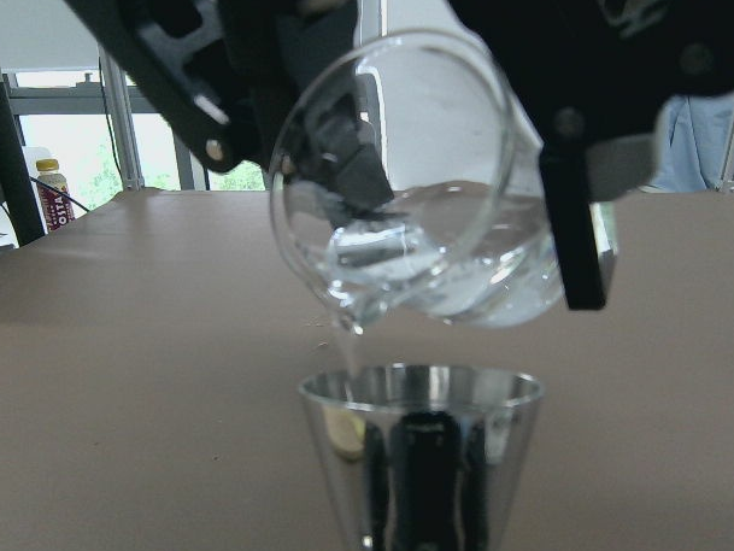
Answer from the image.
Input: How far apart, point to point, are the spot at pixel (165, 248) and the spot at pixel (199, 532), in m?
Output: 0.553
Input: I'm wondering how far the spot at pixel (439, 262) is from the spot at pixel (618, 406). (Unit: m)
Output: 0.404
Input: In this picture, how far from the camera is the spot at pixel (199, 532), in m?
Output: 0.338
